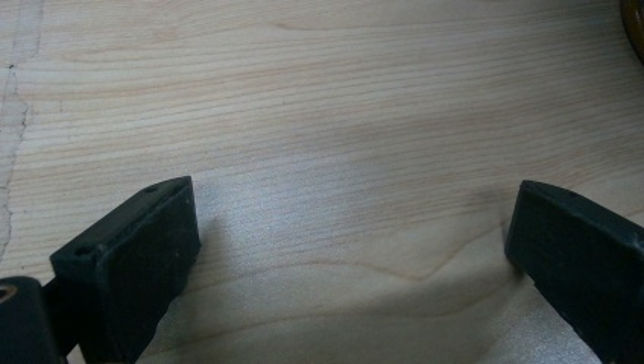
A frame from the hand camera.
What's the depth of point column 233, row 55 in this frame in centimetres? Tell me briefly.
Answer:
12.5 centimetres from the camera.
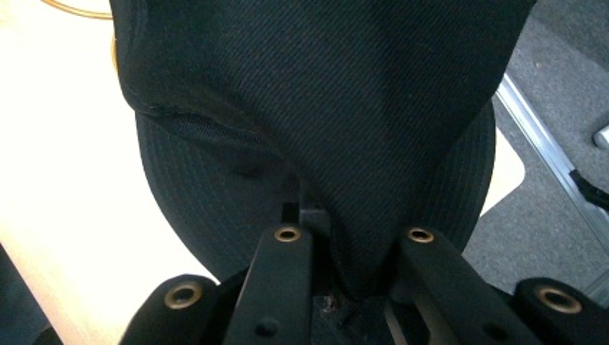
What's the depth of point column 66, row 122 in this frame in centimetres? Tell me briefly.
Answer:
37.8 centimetres from the camera.
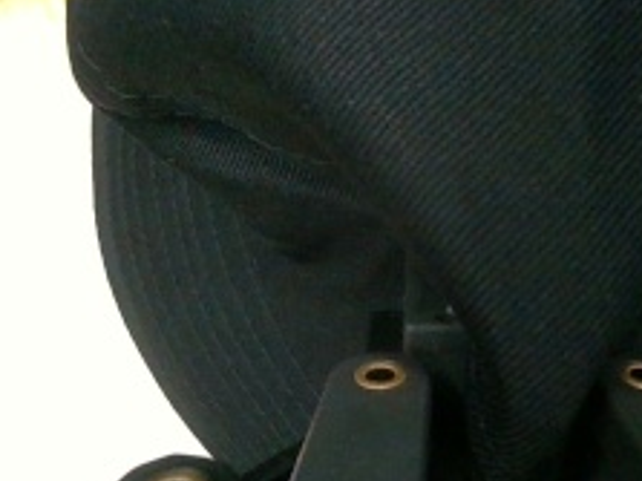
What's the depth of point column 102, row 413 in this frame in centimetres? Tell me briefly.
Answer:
43.2 centimetres from the camera.
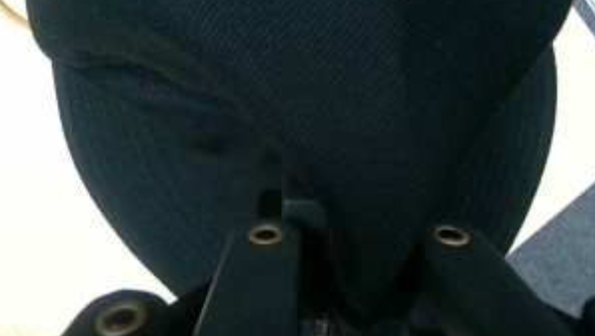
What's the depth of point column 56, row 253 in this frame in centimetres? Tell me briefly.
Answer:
32.4 centimetres from the camera.
